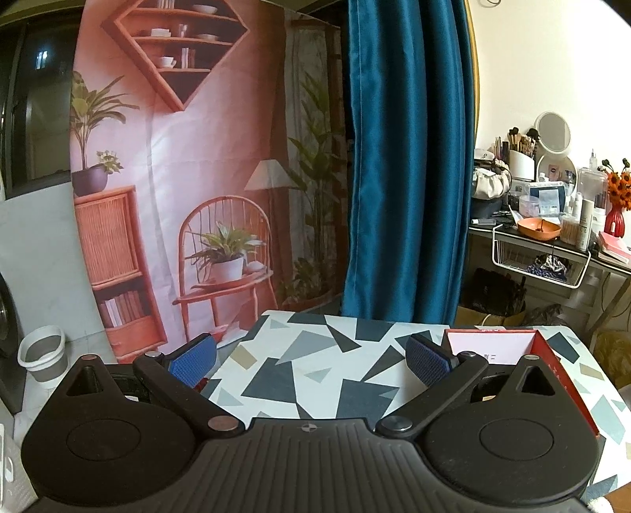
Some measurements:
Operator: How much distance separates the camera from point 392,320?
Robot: 79.9 centimetres
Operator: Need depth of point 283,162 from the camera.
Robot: 116.6 centimetres
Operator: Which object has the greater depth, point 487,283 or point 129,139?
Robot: Point 487,283
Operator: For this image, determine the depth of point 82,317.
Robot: 134.0 centimetres
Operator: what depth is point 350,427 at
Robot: 5.9 centimetres
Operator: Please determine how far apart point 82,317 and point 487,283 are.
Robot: 213.2 centimetres
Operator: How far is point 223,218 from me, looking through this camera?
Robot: 103.9 centimetres
